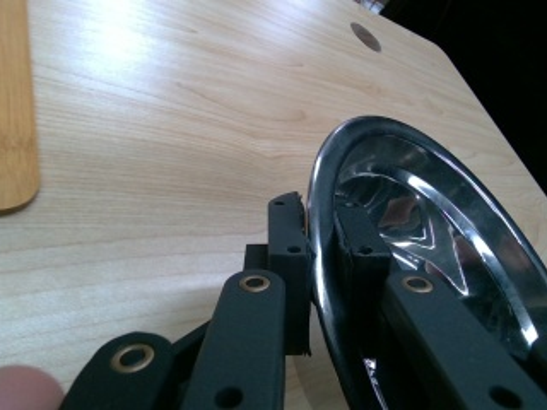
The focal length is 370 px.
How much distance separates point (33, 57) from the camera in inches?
6.87

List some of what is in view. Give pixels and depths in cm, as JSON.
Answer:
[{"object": "bowl", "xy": [440, 222], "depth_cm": 18.3}]

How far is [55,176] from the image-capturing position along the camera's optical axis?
0.15 metres

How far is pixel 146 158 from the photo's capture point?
7.06 inches

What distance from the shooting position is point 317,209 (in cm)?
9.2

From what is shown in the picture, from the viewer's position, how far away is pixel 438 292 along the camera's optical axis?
68 millimetres

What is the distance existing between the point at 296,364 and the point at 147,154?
0.12 metres

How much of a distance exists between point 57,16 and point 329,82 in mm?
210

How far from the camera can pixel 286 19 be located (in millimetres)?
350

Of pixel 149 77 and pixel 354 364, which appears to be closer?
pixel 354 364

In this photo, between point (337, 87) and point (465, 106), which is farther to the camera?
point (465, 106)

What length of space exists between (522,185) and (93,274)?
51.8 centimetres

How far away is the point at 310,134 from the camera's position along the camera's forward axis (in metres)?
0.27

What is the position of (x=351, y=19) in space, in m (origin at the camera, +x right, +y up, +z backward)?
(0.095, 0.228, -0.452)

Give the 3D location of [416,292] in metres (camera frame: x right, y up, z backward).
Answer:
(0.026, -0.016, -0.068)

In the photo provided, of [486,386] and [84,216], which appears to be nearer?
[486,386]

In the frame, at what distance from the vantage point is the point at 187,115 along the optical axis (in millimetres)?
210

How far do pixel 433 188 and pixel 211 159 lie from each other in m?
0.12
